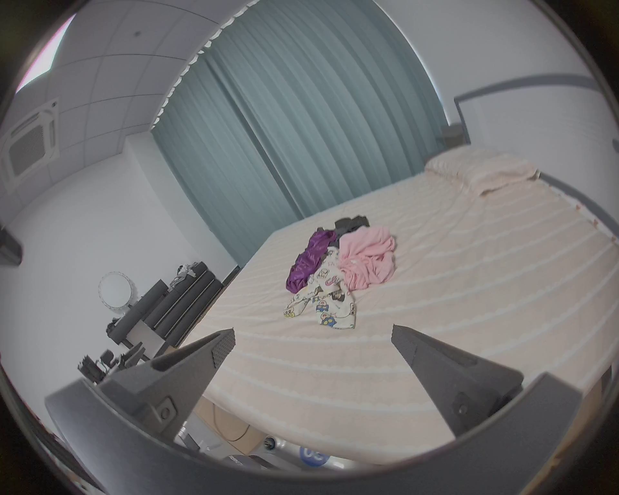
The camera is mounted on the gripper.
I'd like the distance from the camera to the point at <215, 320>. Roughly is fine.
The point at <215, 320> sits about 80 cm away.
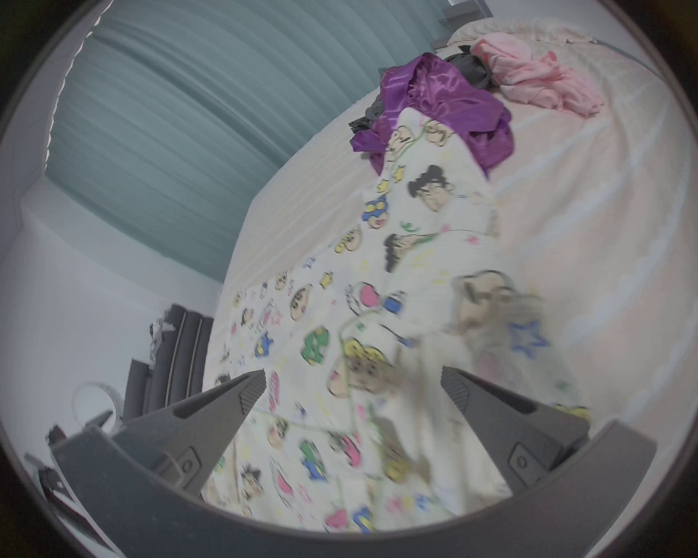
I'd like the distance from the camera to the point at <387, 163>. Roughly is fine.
The point at <387, 163> sits about 22 cm away.
